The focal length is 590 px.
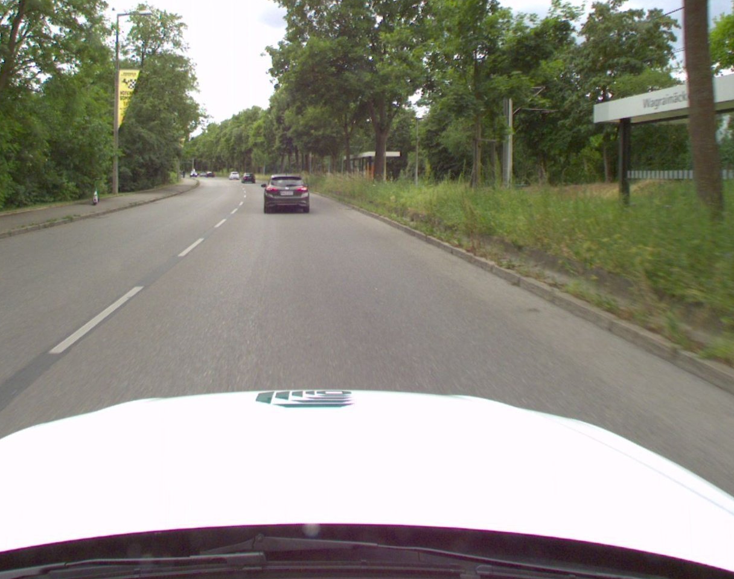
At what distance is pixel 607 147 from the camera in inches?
1604

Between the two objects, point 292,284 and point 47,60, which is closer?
point 292,284

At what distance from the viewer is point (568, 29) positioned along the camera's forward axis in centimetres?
1407

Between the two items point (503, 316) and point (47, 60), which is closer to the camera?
point (503, 316)

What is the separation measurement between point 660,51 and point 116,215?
33971 millimetres

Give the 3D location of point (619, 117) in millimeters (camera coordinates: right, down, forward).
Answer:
(5300, -3624, 12705)

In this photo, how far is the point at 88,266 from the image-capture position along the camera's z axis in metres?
9.51

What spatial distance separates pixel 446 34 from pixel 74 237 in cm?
1129

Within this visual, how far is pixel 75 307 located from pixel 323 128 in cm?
3826

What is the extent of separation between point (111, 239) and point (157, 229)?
236 cm

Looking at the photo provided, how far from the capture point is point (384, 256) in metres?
10.9

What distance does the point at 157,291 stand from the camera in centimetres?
769

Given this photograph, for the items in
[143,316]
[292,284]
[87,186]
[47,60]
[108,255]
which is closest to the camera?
[143,316]

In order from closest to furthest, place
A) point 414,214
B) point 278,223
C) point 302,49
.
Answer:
point 414,214
point 278,223
point 302,49

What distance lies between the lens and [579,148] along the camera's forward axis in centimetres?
4297

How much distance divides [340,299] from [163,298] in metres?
2.20

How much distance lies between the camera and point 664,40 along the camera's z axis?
120 feet

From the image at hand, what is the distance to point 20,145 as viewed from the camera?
20.0 m

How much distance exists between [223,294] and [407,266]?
339 cm

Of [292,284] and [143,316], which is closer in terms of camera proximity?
[143,316]

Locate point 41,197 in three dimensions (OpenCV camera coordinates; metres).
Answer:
(-13.43, -3.58, 22.50)

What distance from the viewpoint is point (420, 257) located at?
10702 millimetres

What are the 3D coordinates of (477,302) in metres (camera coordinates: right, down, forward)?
(1.24, 0.11, 7.17)
